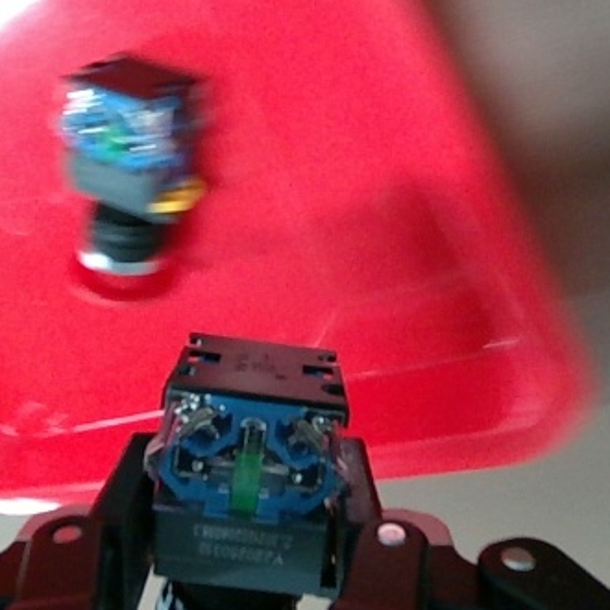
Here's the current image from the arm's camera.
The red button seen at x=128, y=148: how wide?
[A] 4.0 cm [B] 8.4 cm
[A] 4.0 cm

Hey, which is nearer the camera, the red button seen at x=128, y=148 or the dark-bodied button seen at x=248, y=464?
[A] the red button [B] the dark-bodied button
[B] the dark-bodied button

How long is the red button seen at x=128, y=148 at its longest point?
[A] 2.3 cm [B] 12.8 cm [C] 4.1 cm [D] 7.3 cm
[D] 7.3 cm

